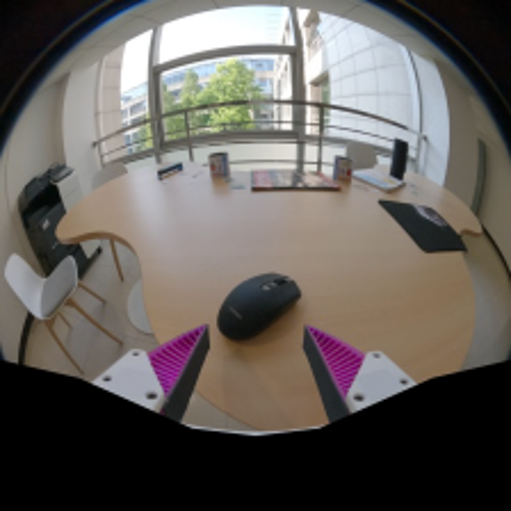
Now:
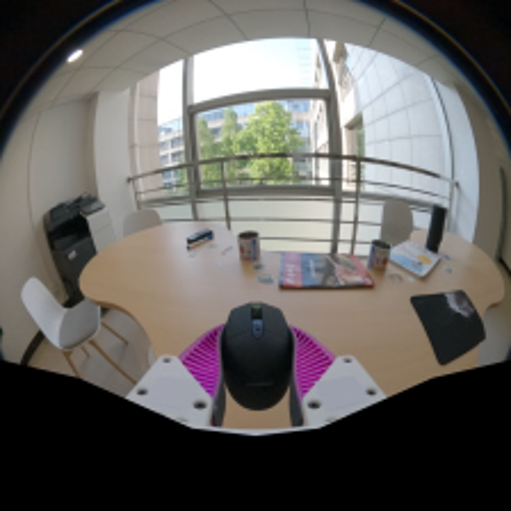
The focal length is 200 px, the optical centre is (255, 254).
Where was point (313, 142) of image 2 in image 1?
[277, 91]
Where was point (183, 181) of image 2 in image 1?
[147, 135]
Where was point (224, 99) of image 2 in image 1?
[190, 57]
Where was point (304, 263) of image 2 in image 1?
[272, 175]
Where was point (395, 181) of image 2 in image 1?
[360, 127]
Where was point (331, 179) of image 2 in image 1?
[295, 123]
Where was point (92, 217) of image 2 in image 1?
[62, 183]
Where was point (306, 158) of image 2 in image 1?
[270, 104]
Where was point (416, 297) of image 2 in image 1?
[384, 201]
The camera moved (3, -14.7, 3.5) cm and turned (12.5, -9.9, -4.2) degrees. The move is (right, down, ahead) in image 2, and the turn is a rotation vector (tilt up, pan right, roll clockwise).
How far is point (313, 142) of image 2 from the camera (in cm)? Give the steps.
Same point in image 1: (277, 91)
Lens distortion: too large to triangulate
Depth: about 161.6 cm
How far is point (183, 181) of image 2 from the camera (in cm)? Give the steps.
Same point in image 1: (147, 135)
Lens distortion: too large to triangulate
Depth: about 208.1 cm
